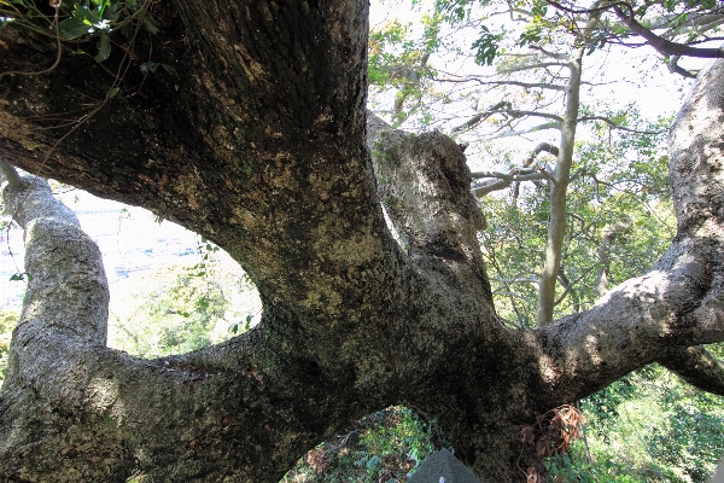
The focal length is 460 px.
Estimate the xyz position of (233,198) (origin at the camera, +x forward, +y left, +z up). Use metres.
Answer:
(1.44, 0.40, 0.13)

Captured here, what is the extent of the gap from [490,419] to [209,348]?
1.62 metres

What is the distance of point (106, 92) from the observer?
4.12 ft

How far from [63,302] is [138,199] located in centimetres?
116

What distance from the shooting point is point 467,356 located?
249 centimetres

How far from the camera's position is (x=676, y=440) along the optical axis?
741cm

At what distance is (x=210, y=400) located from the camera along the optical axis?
1.78 metres

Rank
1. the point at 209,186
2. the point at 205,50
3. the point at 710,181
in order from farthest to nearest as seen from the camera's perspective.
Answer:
1. the point at 710,181
2. the point at 209,186
3. the point at 205,50

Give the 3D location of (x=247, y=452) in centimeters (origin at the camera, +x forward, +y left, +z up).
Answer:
(180, 45, -82)

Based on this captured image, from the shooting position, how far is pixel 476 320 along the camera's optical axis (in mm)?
2520

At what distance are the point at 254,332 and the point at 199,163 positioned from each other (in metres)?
0.90

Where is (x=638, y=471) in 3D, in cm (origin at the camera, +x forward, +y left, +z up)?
(659, -397, -330)

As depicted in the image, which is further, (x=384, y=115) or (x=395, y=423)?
(x=384, y=115)

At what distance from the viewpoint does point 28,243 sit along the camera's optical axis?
104 inches

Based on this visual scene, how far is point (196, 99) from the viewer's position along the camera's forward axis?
4.09 ft

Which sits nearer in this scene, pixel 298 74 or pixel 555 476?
pixel 298 74

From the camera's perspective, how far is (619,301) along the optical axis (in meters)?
2.55

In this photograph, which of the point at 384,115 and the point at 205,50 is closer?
the point at 205,50

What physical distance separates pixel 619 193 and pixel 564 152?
2.41 metres

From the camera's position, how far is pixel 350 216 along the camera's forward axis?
5.07 feet

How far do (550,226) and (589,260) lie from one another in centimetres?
313

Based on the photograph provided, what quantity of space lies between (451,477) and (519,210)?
6075mm

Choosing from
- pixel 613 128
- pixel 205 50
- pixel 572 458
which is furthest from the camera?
pixel 613 128
